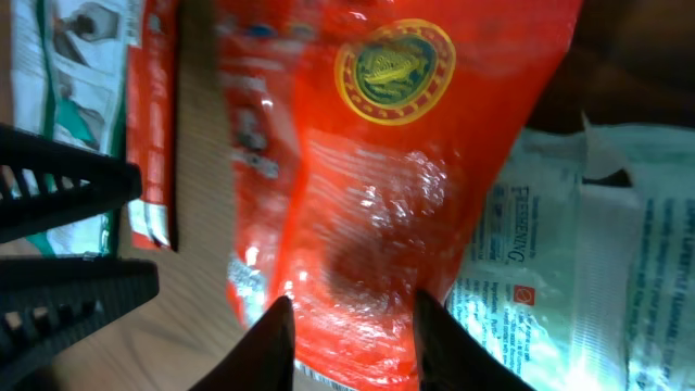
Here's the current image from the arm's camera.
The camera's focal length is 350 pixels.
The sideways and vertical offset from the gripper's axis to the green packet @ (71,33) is 15.8 cm left and 7.2 cm up.
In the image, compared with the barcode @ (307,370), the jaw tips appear higher.
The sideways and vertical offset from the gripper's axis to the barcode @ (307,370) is 1.3 cm left and 3.8 cm down.
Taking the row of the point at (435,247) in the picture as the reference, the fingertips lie below it.
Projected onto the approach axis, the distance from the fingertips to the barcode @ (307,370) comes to 1.5 cm.
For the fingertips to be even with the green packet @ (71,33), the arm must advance 14.8 cm.
